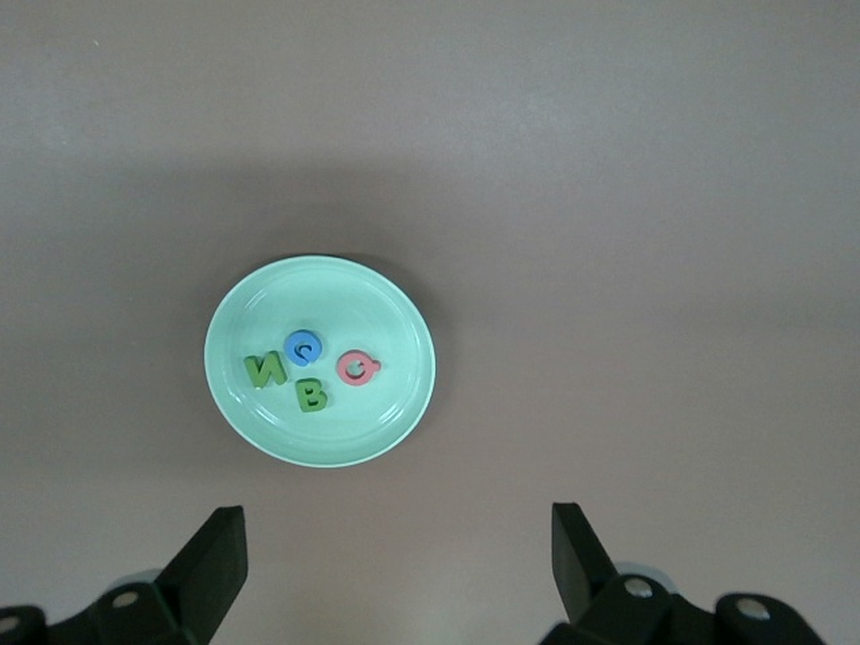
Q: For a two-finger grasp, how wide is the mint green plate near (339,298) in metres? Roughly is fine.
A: It measures about 0.20 m.
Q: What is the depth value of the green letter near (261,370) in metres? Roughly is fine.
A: Roughly 0.47 m from the viewpoint.
